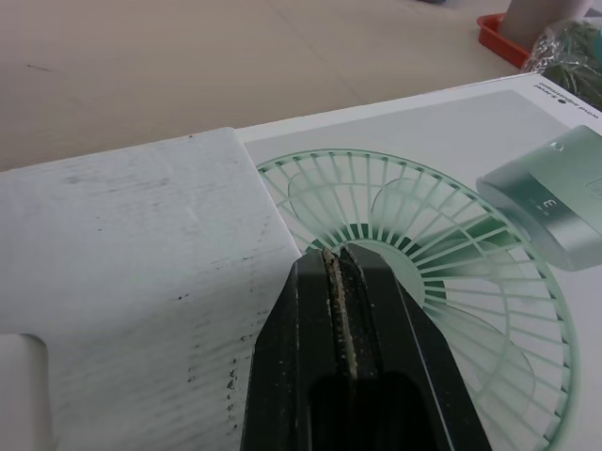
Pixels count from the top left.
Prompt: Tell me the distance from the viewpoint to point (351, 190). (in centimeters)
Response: 13.0

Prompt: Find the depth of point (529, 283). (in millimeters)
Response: 108

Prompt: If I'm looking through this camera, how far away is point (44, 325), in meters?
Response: 0.083

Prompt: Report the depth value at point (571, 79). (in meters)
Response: 0.283

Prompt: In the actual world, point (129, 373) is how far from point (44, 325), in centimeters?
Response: 2.3

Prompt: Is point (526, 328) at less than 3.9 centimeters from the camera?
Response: no

